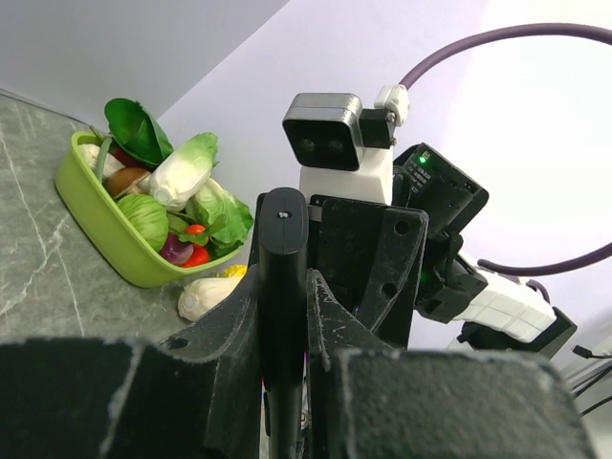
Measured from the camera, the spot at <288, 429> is 132 millimetres away.
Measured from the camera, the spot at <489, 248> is 784 millimetres away.
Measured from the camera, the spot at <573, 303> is 780 millimetres away.
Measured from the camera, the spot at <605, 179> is 737 millimetres away.
